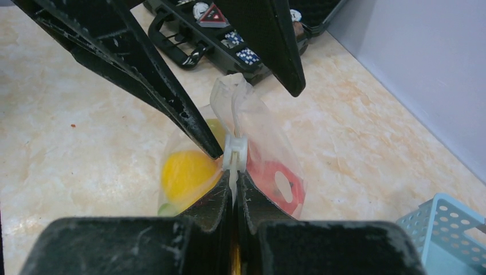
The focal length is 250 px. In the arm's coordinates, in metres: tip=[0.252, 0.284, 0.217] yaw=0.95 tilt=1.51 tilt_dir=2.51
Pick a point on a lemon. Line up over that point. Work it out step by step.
Lemon: at (191, 174)
Going straight down, the gripper lands at: (206, 251)
Gap right in the image ≈ -0.028 m
Gap up in the image ≈ 0.050 m
Image right, in the arm's axes = (cos(yaw), sin(yaw)) = (cos(0.95), sin(0.95)) = (0.582, 0.813)
Image up, in the arm's axes = (-sin(yaw), cos(yaw)) = (-0.813, 0.582)
Move = gap right × image right + gap up × image up = -0.028 × (0.582, 0.813) + 0.050 × (-0.813, 0.582) = (-0.057, 0.006) m
New position = tip + move = (0.252, 0.284) + (-0.057, 0.006) = (0.195, 0.290) m
Length of the move = √((-0.057)² + 0.006²) = 0.057 m
Lined up before moving (within 0.02 m)? 0.057 ≥ 0.02, so no
